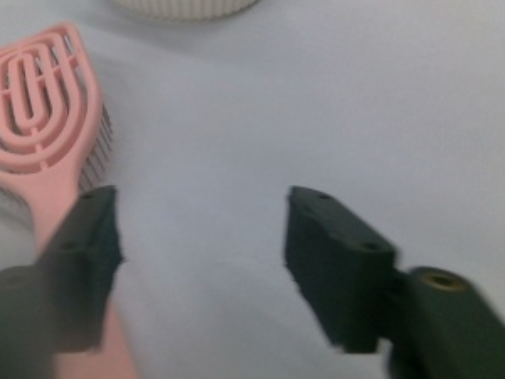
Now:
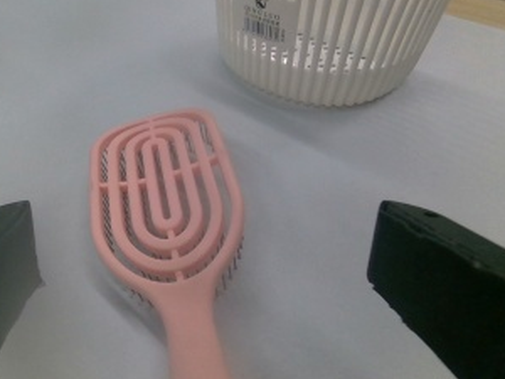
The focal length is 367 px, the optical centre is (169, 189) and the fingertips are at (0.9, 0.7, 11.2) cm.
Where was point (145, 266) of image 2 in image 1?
[10, 163]
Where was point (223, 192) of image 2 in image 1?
[81, 87]
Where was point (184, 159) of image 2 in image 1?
[47, 65]
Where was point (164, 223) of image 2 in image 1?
[27, 123]
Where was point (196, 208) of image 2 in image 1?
[56, 104]
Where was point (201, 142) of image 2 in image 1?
[63, 49]
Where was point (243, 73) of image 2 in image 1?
out of view
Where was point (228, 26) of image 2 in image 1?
out of view
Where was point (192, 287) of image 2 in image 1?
[57, 172]
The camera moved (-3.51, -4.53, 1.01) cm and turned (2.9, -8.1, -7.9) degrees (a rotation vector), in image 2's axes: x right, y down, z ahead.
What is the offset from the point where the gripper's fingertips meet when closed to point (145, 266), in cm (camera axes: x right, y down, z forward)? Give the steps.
In image 1: (10, 163)
Lens distortion: small
Corrected for the turn = (10, 163) rotated by (-2.9, 8.1, 7.9) degrees = (72, 165)
Parallax in y = 165 - 266 = -101 px
Pixels from centre = 165 - 189 = -24 px
Depth = (focal length * move down - pixels from centre * move ahead) / parallax = (367 * (-4.53) - (-24) * 1.01) / (-101) = (-1662.51 - (-24.24)) / (-101) = -1638.27 / (-101) = 16.2 cm
Right of the camera = (x - centre x) * depth / focal length = (145 - 169) * 16.2 / 367 = -1.1 cm
Down from the camera = (y - centre y) * depth / focal length = (266 - 189) * 16.2 / 367 = 3.4 cm
From the fingertips = (right, down, depth) - fingertips = (-1.1, 3.4, 16.2) - (0.9, 0.7, 11.2) = (-2.0, 2.7, 5.0) cm
If I closed now, would that point be between the fingertips? no
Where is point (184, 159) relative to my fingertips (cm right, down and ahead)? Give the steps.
In image 1: (47, 65)
Lens distortion: small
Corrected for the turn = (47, 65) rotated by (-2.9, 8.1, 7.9) degrees = (120, 78)
Parallax in y = 78 - 159 = -81 px
Pixels from centre = 78 - 189 = -111 px
Depth = (focal length * move down - pixels from centre * move ahead) / parallax = (367 * (-4.53) - (-111) * 1.01) / (-81) = (-1662.51 - (-112.11)) / (-81) = -1550.4 / (-81) = 19.1 cm
Right of the camera = (x - centre x) * depth / focal length = (184 - 169) * 19.1 / 367 = 0.8 cm
Down from the camera = (y - centre y) * depth / focal length = (159 - 189) * 19.1 / 367 = -1.6 cm
From the fingertips = (right, down, depth) - fingertips = (0.8, -1.6, 19.1) - (0.9, 0.7, 11.2) = (-0.1, -2.3, 7.9) cm
If I closed now, would that point be between the fingertips? no
